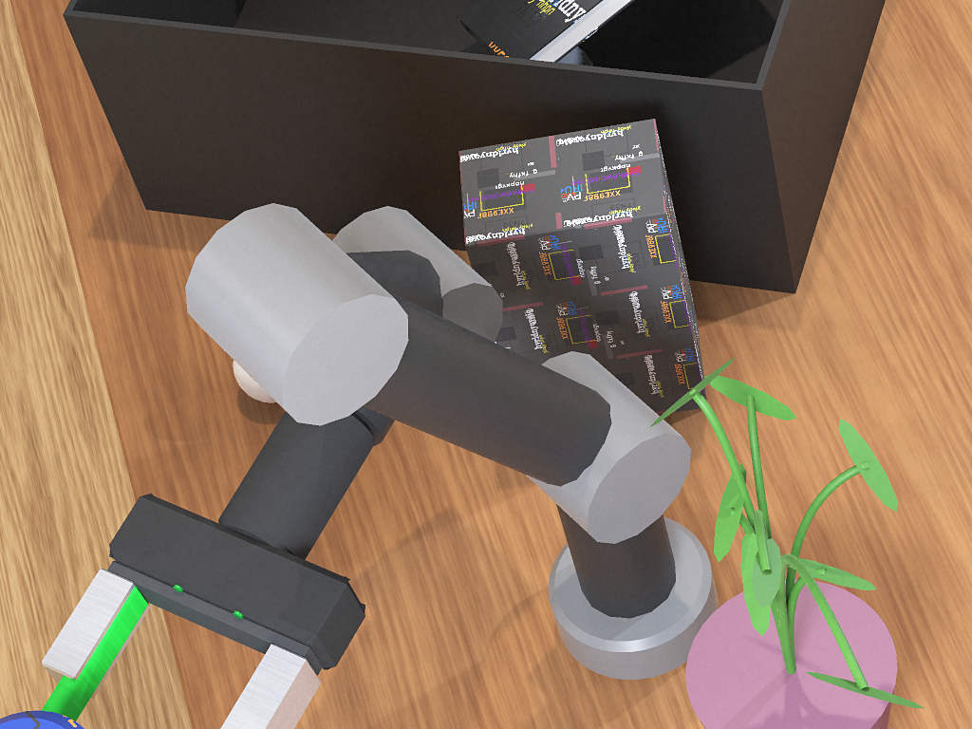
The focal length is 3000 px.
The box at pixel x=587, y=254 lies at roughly 152 centimetres from the camera.
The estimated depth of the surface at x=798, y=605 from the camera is 144 centimetres.
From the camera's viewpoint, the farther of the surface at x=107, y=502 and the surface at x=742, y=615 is the surface at x=107, y=502.
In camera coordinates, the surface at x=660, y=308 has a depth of 156 centimetres.
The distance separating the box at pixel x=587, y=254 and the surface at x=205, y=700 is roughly 31 centimetres.
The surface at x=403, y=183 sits 169 centimetres from the camera.
